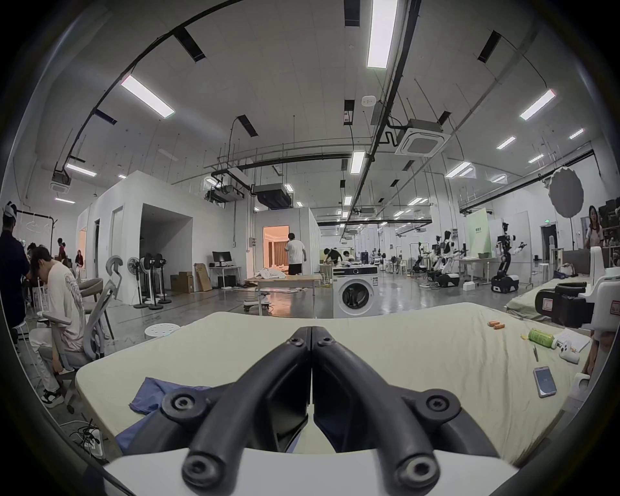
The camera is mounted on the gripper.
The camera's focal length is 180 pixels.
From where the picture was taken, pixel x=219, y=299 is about 425.6 centimetres away.
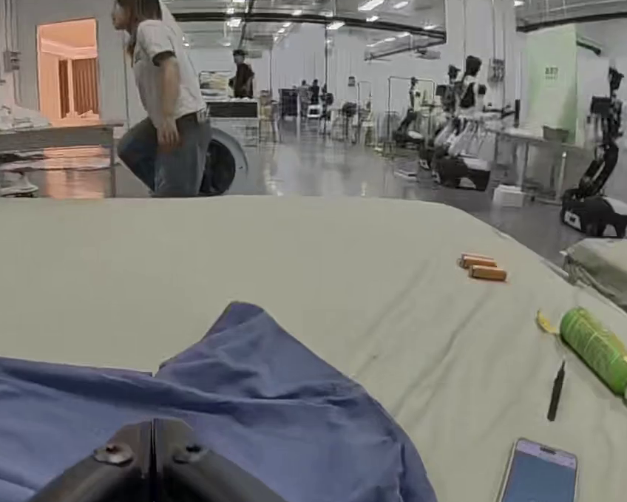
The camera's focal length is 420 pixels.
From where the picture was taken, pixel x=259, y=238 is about 86.3 centimetres away.
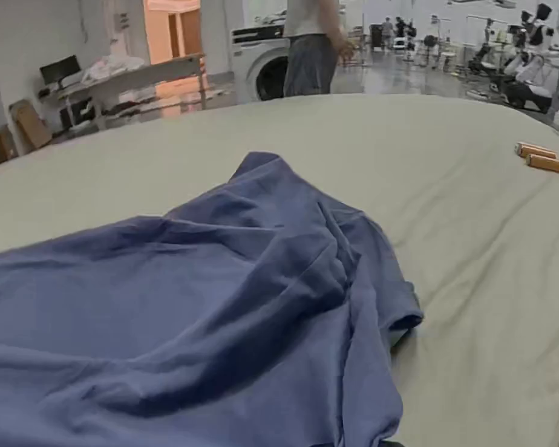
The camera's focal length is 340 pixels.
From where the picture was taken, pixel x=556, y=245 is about 27.2 centimetres away.
